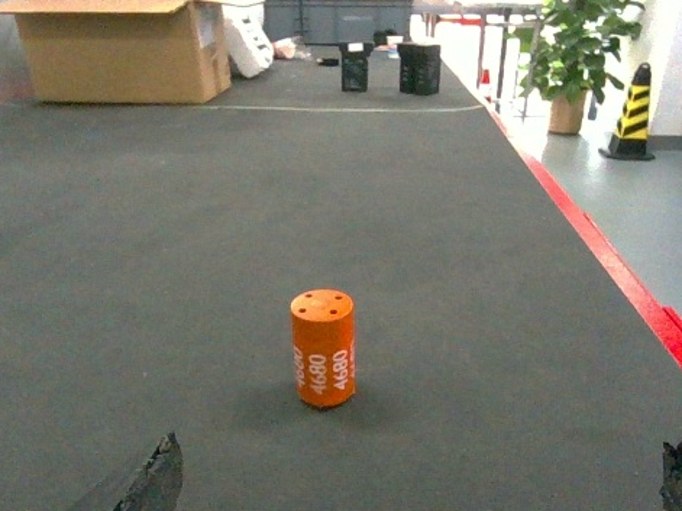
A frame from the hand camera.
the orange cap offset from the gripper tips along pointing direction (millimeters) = 255
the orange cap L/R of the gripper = left
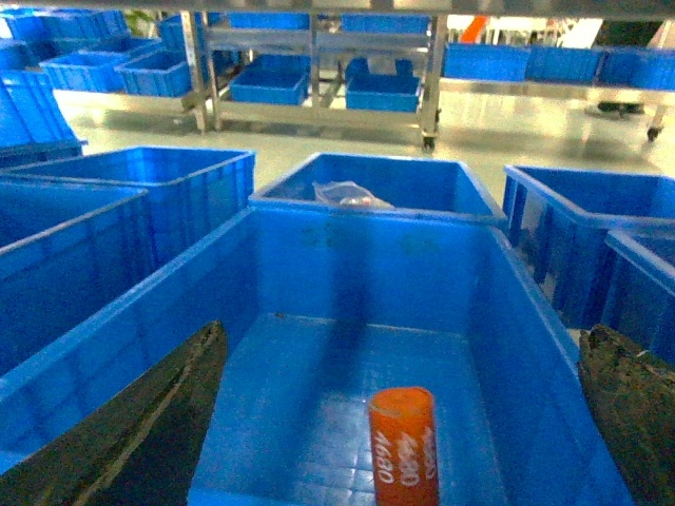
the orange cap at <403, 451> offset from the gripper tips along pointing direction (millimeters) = 72
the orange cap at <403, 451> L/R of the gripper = right
